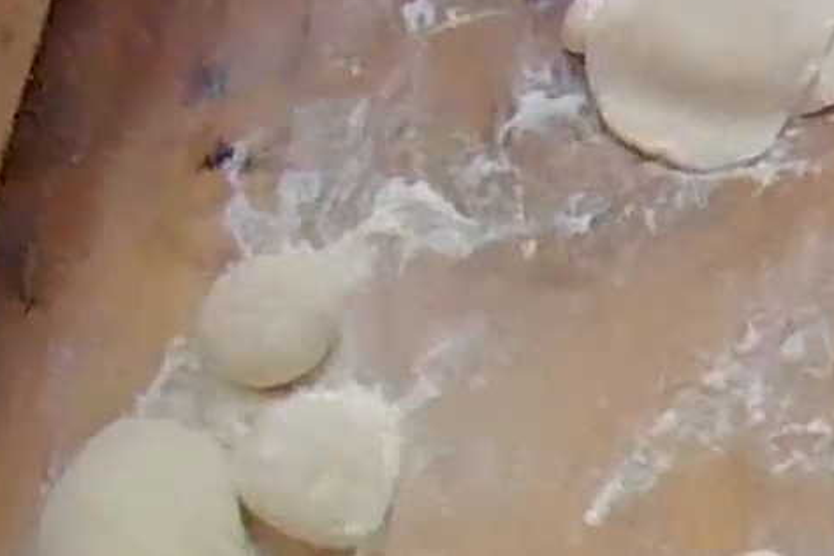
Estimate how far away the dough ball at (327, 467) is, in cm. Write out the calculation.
Edge pixels: (232, 467), (399, 467)
Real size ≈ 6.1 cm
Size in the image = 399 − 232 = 167 px
Focal length ≈ 1150 px
Distance = focal length × real size ÷ size in the image = 1150 × 6.1 ÷ 167 = 42.0 cm
